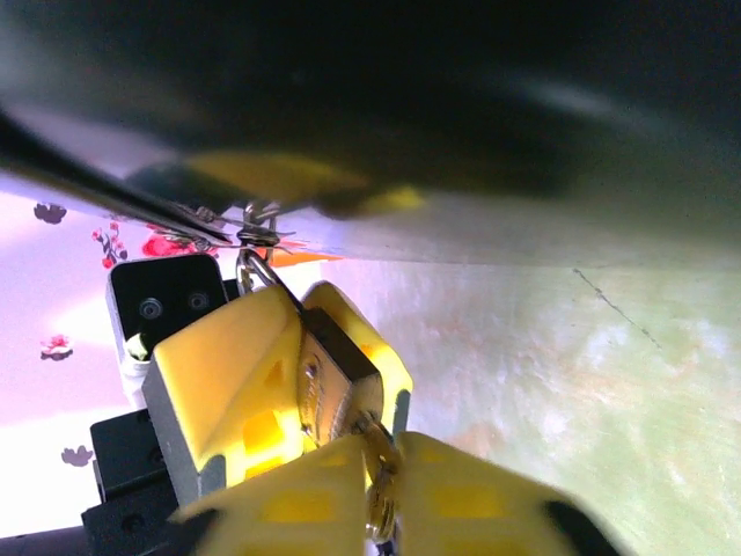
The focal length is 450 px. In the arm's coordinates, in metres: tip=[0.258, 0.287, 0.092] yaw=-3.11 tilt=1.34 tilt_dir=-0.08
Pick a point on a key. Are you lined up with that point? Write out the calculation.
Key: pixel (376, 480)
Where the gripper would land if it went straight down: (700, 395)
Error right in the picture ≈ 0.012 m (measured parallel to the ground, though from here the point appears left of the landing spot)
Error up in the picture ≈ 0.005 m (measured parallel to the ground, though from here the point appears below the landing spot)
Picture right, in the arm's axes = (cos(yaw), sin(yaw)) = (cos(-3.11), sin(-3.11)) = (-1.000, -0.032)
Picture up, in the arm's axes = (-sin(yaw), cos(yaw)) = (0.032, -1.000)
Move = error right * picture right + error up * picture up = 0.012 * (-1.000, -0.032) + 0.005 * (0.032, -1.000) = (-0.012, -0.005) m
Target = tip + move = (0.258, 0.287) + (-0.012, -0.005) = (0.246, 0.282) m
Distance to move = sqrt((-0.012)^2 + (-0.005)^2) = 0.013 m
Lined up (within 0.02 m)? 0.013 < 0.02, so yes
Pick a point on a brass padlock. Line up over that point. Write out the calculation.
Brass padlock: pixel (330, 388)
Where the gripper would land if it went straight down: (700, 395)
Error right in the picture ≈ -0.005 m
Error up in the picture ≈ 0.014 m
Picture right, in the arm's axes = (cos(yaw), sin(yaw)) = (cos(-3.11), sin(-3.11)) = (-1.000, -0.032)
Picture up, in the arm's axes = (-sin(yaw), cos(yaw)) = (0.032, -1.000)
Move = error right * picture right + error up * picture up = -0.005 * (-1.000, -0.032) + 0.014 * (0.032, -1.000) = (0.005, -0.014) m
Target = tip + move = (0.258, 0.287) + (0.005, -0.014) = (0.263, 0.273) m
Distance to move = sqrt(0.005^2 + (-0.014)^2) = 0.015 m
Lined up to begin with (within 0.02 m)? 0.015 < 0.02, so yes
